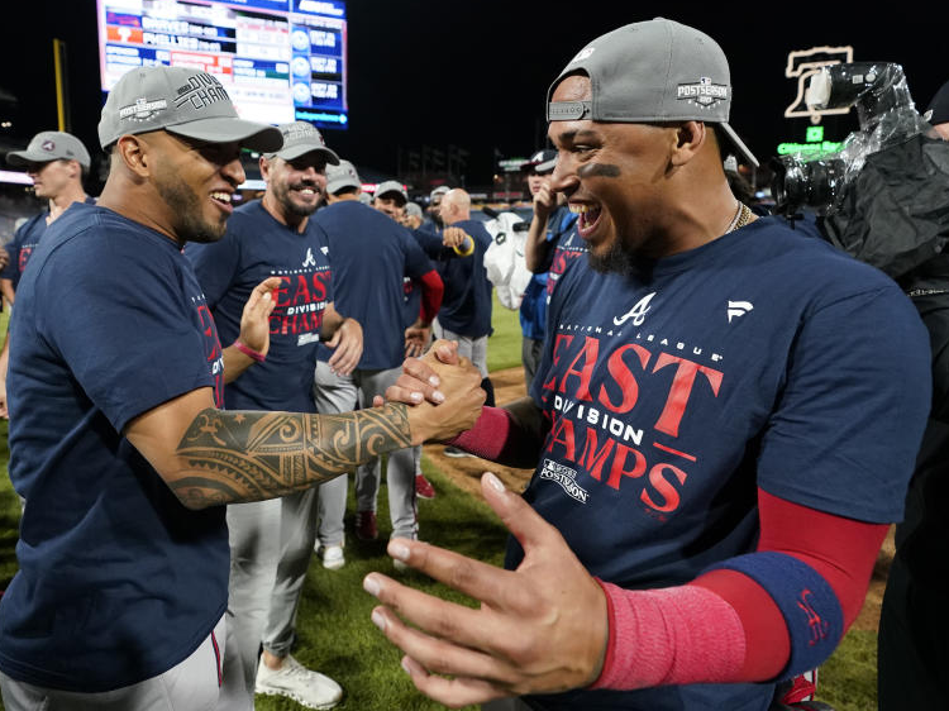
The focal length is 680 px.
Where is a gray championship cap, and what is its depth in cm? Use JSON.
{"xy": [652, 79], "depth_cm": 80.5}
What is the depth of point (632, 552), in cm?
77.6
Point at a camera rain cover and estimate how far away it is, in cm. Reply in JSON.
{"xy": [911, 208], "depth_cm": 82.5}
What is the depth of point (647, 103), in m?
0.81
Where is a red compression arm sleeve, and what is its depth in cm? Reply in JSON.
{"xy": [734, 607], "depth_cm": 57.9}
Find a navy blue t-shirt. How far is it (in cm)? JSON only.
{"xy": [89, 475], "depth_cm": 91.4}
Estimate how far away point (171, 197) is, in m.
1.08
